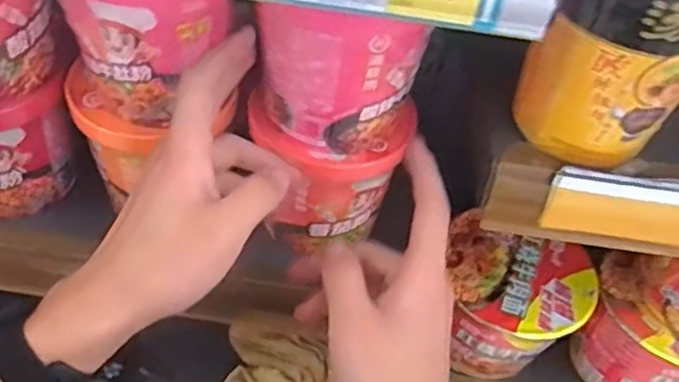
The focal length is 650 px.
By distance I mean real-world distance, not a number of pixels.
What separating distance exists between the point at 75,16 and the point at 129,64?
0.04 metres

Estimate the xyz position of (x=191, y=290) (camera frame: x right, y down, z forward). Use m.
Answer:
(-0.073, 0.049, 0.316)

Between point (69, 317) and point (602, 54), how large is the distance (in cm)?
28.5

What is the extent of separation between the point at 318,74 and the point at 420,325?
0.493 feet

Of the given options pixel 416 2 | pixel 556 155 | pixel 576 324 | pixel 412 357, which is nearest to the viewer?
pixel 416 2

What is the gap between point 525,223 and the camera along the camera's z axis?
0.39 metres

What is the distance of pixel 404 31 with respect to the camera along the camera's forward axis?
1.169ft

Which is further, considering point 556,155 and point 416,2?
point 556,155

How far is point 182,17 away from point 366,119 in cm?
12.1

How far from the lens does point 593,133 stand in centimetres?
35.6

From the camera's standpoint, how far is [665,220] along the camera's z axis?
383mm

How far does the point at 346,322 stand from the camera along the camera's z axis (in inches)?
12.93

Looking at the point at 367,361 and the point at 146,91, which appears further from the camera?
the point at 146,91

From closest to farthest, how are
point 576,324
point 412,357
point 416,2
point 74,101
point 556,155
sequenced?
point 416,2
point 412,357
point 556,155
point 74,101
point 576,324

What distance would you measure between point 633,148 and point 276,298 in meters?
0.22

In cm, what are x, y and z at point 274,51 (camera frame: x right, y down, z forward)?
(-3.8, -7.9, 38.2)

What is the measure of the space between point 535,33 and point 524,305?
28.4cm

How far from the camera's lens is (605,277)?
1.815ft

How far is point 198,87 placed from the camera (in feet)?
1.09

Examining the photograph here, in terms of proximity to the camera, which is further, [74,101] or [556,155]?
[74,101]

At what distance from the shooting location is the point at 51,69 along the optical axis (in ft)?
1.42

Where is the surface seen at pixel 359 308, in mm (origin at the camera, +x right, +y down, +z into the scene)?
(10, 60, 328)

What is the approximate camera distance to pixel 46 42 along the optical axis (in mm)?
421
